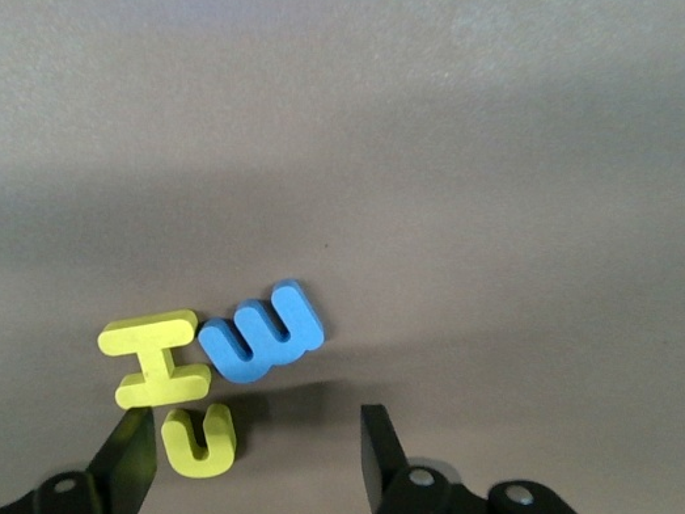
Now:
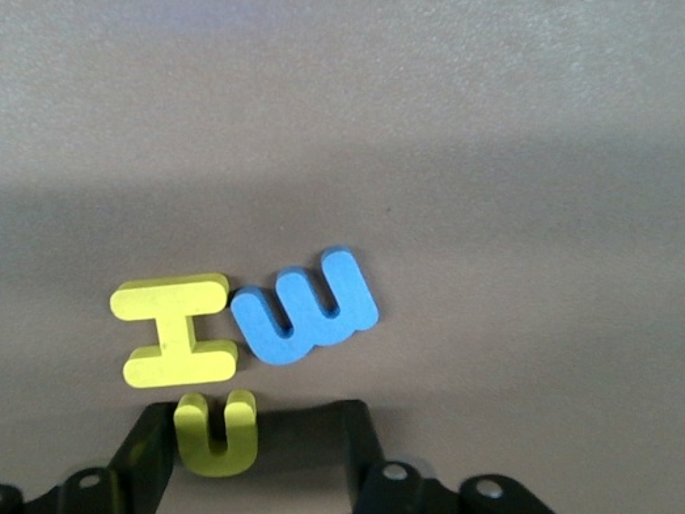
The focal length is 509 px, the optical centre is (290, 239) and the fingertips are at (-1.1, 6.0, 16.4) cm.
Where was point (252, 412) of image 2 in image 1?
[228, 425]
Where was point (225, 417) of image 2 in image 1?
[204, 429]
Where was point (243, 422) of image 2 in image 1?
[221, 434]
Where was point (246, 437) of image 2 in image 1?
[225, 446]
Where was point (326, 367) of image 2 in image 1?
[287, 381]
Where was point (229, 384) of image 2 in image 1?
[206, 400]
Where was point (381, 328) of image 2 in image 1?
[329, 346]
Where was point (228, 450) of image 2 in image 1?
[209, 455]
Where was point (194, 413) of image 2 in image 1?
[177, 428]
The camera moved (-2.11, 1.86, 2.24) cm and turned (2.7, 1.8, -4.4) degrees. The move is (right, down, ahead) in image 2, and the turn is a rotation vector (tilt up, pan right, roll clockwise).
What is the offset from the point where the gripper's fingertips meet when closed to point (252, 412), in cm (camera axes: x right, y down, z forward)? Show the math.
Match in image 1: (228, 425)
Lens distortion: small
Corrected for the turn = (228, 425) rotated by (-2.7, -1.8, 4.4) degrees = (195, 448)
Parallax in x = 195 - 252 = -57 px
Pixels from centre = 195 - 290 = -95 px
Depth = (focal length * move right - pixels from centre * move ahead) / parallax = (509 * (-2.11) - (-95) * 2.24) / (-57) = (-1073.99 - (-212.8)) / (-57) = -861.19 / (-57) = 15.1 cm
Right of the camera = (x - centre x) * depth / focal length = (252 - 290) * 15.1 / 509 = -1.1 cm
Down from the camera = (y - centre y) * depth / focal length = (412 - 239) * 15.1 / 509 = 5.1 cm
From the fingertips = (right, down, depth) - fingertips = (-1.1, 5.1, 15.1) - (-1.1, 6.0, 16.4) = (0.0, -0.9, -1.3) cm
Would the fingertips close on that exact spot? maybe
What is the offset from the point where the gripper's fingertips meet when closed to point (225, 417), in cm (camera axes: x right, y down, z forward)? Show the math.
Match in image 1: (204, 429)
Lens distortion: small
Corrected for the turn = (204, 429) rotated by (-2.7, -1.8, 4.4) degrees = (170, 450)
Parallax in x = 170 - 225 = -55 px
Pixels from centre = 170 - 290 = -120 px
Depth = (focal length * move right - pixels from centre * move ahead) / parallax = (509 * (-2.11) - (-120) * 2.24) / (-55) = (-1073.99 - (-268.8)) / (-55) = -805.19 / (-55) = 14.6 cm
Right of the camera = (x - centre x) * depth / focal length = (225 - 290) * 14.6 / 509 = -1.9 cm
Down from the camera = (y - centre y) * depth / focal length = (417 - 239) * 14.6 / 509 = 5.1 cm
From the fingertips = (right, down, depth) - fingertips = (-1.9, 5.1, 14.6) - (-1.1, 6.0, 16.4) = (-0.8, -0.9, -1.8) cm
Would the fingertips close on that exact spot? maybe
